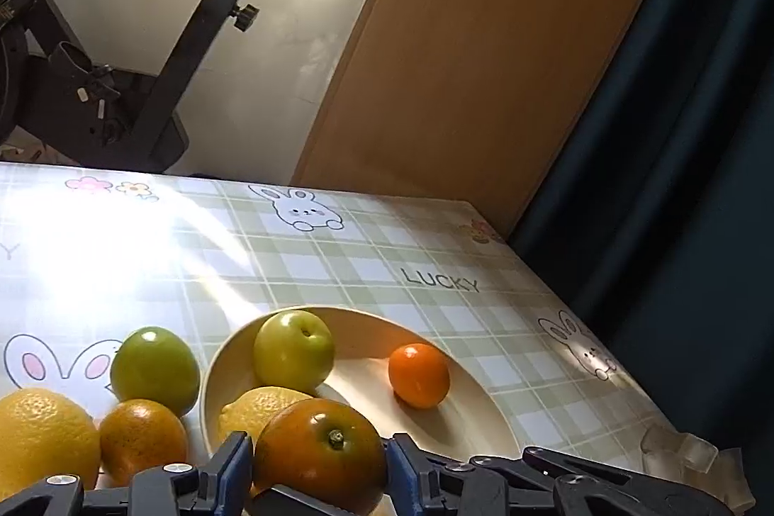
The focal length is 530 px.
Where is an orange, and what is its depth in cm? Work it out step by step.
Position in the image: (416, 370)
Edge pixels: (419, 343), (419, 408)
Apparent size = 408 - 343 = 65 px
Real size: about 4.0 cm
Depth = focal length * real size / apparent size = 530 * 4.0 / 65 = 32.6 cm
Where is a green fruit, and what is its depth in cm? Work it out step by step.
Position in the image: (156, 366)
Edge pixels: (114, 357), (199, 379)
Apparent size = sqrt((199 - 114)^2 + (379 - 357)^2) = 88 px
Real size: about 4.3 cm
Depth = focal length * real size / apparent size = 530 * 4.3 / 88 = 25.9 cm
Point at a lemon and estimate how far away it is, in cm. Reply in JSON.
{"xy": [34, 434], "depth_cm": 17.4}
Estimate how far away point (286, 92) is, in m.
1.297
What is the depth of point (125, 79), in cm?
91.4
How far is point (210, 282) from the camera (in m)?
0.364
